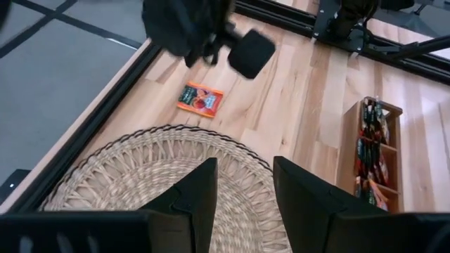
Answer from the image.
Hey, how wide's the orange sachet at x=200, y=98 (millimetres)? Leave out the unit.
75

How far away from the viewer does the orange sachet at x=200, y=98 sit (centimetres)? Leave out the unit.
43.7

